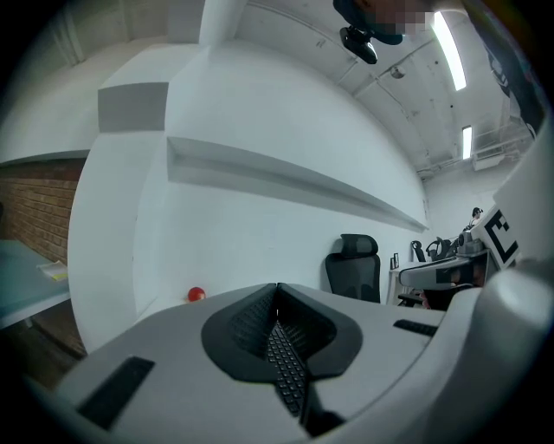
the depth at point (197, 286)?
It's about 22.1 inches away.
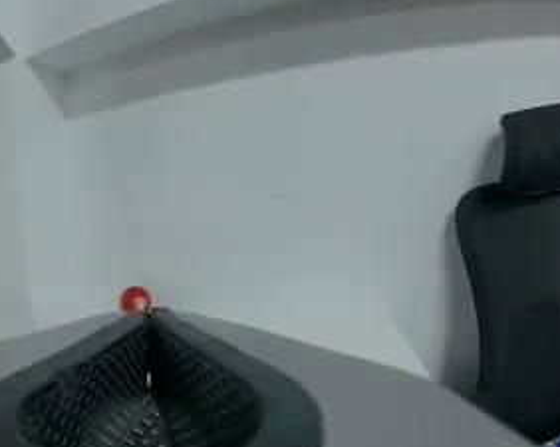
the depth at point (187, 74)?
It's about 27.6 inches away.
